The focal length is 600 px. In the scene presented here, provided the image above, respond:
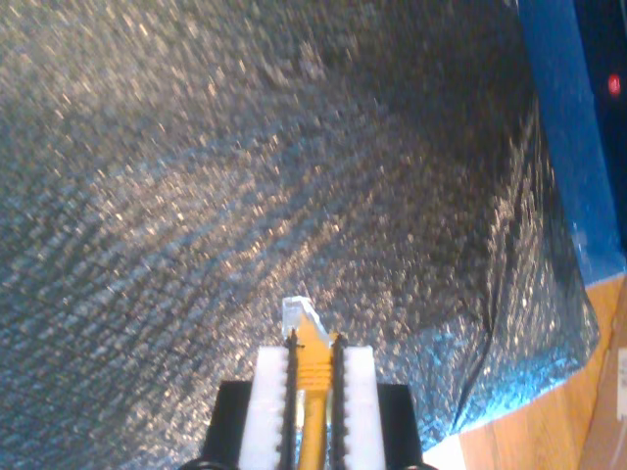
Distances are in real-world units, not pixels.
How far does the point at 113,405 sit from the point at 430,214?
0.732 ft

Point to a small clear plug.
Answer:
[300, 317]

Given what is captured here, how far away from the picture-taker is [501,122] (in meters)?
0.419

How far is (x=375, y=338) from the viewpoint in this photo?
0.375m

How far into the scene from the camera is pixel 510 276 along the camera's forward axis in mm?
411

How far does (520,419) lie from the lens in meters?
1.395

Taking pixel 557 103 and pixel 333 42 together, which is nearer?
pixel 333 42

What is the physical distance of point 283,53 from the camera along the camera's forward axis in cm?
34.4

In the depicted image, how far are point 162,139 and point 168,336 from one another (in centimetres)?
10.9

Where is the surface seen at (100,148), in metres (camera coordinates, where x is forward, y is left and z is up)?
(0.321, 0.118, 0.045)

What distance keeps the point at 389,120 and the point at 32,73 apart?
8.07 inches

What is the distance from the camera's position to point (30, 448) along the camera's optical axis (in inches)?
12.24

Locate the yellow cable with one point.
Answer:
[312, 400]

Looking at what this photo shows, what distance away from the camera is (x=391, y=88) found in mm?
379

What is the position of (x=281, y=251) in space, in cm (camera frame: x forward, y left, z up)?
(35.8, 2.4, -1.1)

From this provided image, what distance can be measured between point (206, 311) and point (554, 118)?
29.2cm

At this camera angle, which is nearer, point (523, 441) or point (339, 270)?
point (339, 270)

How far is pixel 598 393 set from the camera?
1.498m
